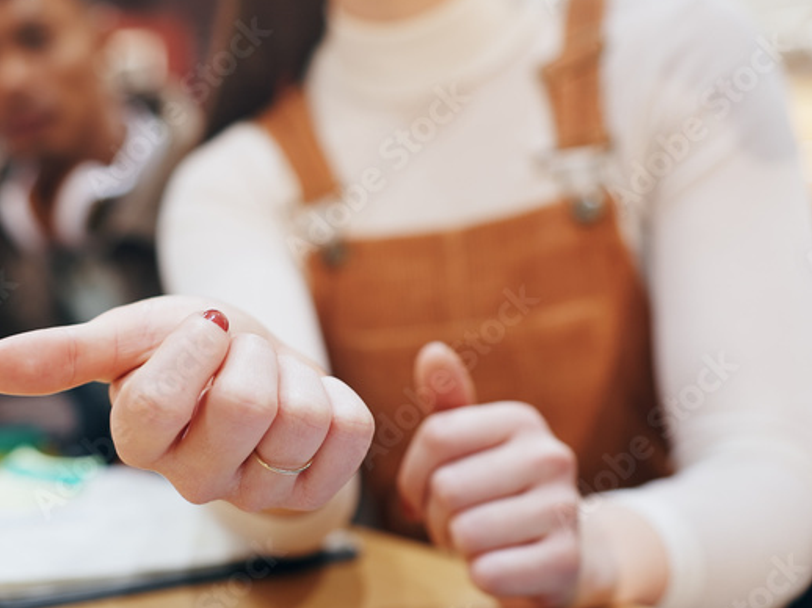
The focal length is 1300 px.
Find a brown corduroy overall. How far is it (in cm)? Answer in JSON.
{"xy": [499, 296], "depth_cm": 76.5}
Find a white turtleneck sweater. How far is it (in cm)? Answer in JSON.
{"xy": [673, 228], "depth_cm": 71.6}
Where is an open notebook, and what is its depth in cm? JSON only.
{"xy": [55, 533], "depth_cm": 63.2}
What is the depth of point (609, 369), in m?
0.76
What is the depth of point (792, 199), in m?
0.69
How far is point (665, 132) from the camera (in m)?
0.74
